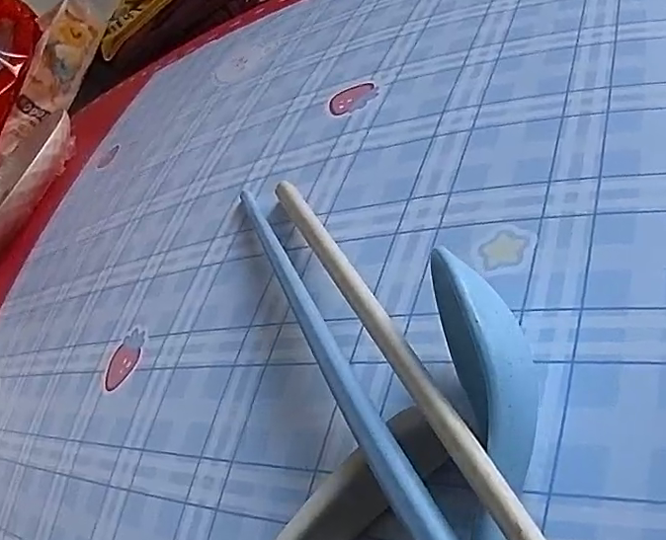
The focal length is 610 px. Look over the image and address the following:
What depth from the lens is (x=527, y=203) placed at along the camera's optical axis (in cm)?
18.3

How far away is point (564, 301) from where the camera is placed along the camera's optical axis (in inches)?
6.01

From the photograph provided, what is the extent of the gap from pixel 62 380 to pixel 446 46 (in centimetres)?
25.0

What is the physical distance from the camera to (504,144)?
8.21 inches

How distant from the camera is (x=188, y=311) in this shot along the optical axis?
9.98 inches

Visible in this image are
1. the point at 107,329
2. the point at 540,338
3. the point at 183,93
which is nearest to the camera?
the point at 540,338

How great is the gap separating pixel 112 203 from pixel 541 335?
0.333 meters

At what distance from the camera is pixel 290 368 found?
195 millimetres

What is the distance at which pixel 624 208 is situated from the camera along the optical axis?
16.1cm

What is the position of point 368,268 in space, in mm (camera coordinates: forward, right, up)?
(204, 12, 1)

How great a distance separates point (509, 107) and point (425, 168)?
0.134 ft

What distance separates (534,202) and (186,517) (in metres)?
0.149

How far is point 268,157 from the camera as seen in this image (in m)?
0.301

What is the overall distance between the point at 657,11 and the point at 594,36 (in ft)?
0.106

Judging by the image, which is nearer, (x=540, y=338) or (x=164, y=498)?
(x=540, y=338)

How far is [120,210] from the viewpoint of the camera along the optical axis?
382 mm

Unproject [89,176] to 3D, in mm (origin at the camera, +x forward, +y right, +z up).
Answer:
(487, -208, 89)

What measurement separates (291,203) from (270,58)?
0.208m

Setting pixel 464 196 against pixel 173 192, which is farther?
pixel 173 192

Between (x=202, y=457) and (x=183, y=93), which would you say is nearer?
(x=202, y=457)

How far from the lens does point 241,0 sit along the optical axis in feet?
2.430

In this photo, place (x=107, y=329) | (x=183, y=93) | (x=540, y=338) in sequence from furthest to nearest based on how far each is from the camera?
(x=183, y=93)
(x=107, y=329)
(x=540, y=338)

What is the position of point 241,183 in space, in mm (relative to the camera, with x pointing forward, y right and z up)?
(299, -46, 44)
